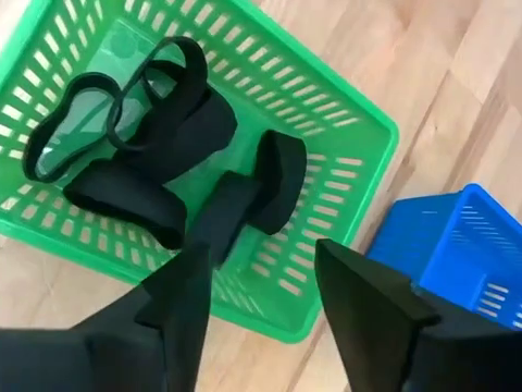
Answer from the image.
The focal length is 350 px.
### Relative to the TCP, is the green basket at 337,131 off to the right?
Yes.

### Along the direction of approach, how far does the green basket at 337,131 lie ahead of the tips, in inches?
3.4 in more.

